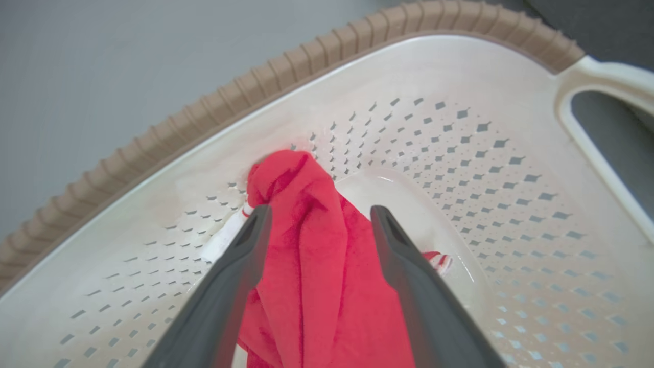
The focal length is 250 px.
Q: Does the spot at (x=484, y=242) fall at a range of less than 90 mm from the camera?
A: no
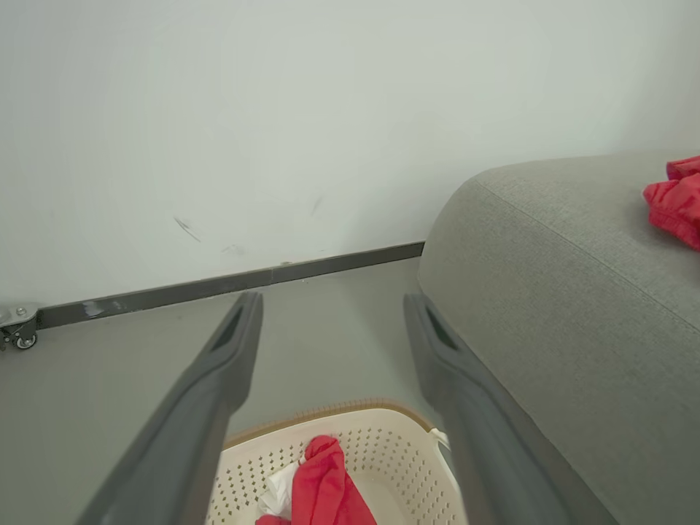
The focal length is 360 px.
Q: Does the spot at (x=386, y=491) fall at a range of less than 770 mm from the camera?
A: yes
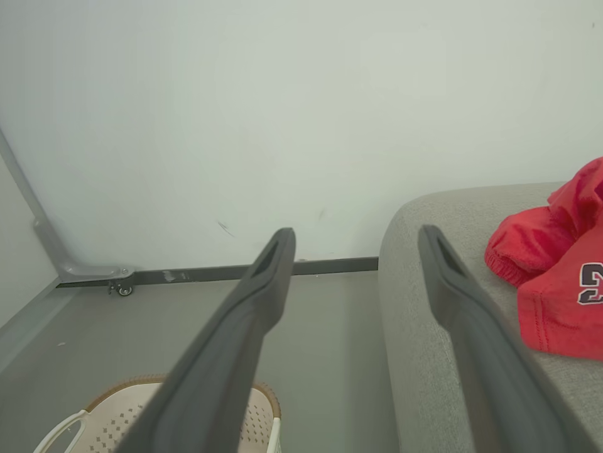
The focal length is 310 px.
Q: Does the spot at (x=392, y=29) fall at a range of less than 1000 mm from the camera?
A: yes
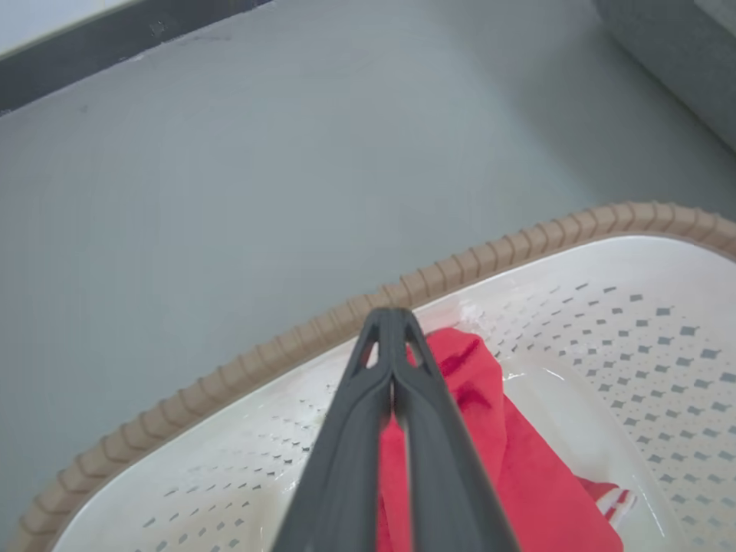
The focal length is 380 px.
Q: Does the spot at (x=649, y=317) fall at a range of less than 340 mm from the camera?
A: yes
